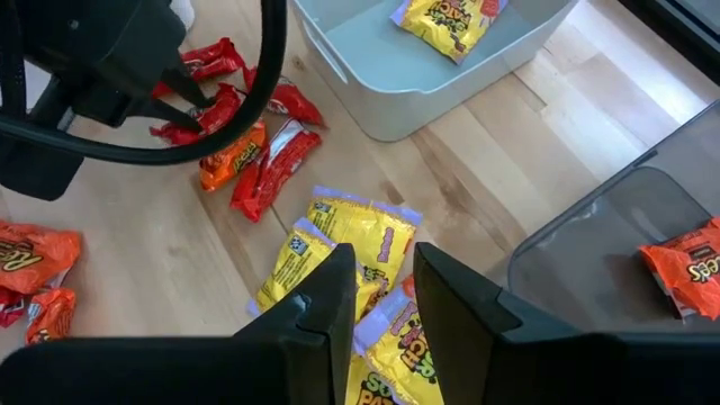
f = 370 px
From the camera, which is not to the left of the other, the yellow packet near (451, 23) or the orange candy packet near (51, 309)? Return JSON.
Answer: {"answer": "the yellow packet"}
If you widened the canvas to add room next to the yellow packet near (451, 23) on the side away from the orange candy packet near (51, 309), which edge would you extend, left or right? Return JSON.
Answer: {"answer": "right"}
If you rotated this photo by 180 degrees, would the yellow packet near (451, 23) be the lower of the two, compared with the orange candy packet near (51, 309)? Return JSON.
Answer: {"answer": "yes"}
